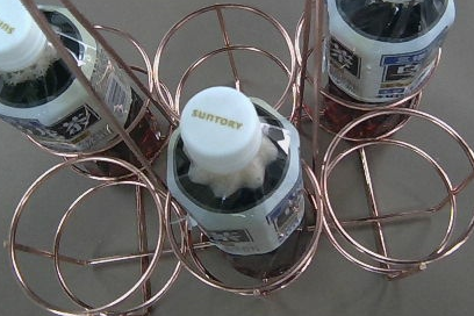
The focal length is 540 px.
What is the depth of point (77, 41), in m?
0.27
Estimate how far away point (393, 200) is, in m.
0.41
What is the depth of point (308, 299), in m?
0.39
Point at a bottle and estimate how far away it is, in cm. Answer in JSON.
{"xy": [390, 0], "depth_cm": 24.2}
